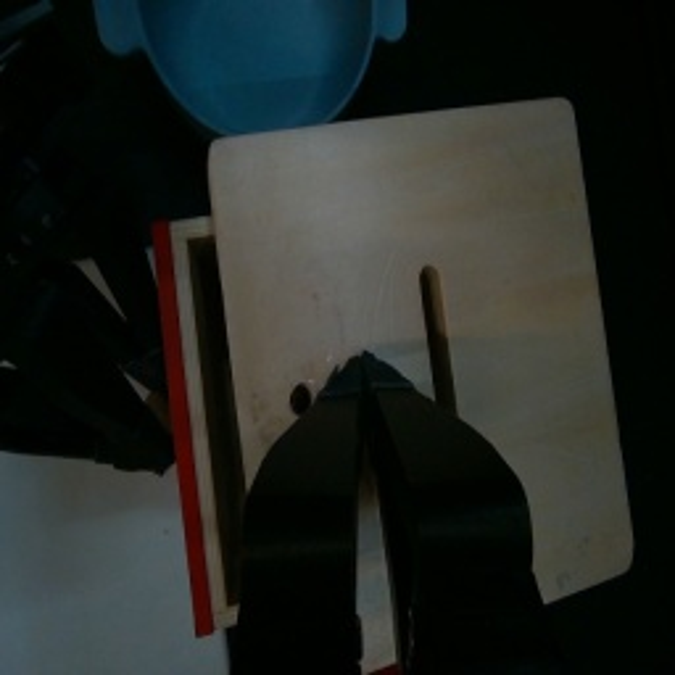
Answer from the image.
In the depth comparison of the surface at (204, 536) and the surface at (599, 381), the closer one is the surface at (204, 536).
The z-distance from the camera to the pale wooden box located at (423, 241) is 14.0 centimetres.
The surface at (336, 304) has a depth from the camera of 13.3 centimetres.
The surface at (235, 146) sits 12.7 centimetres from the camera.
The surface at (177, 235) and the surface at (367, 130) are 6.7 centimetres apart.
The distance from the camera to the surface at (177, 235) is 13.0 centimetres.
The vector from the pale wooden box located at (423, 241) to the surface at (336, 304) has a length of 3.4 centimetres.
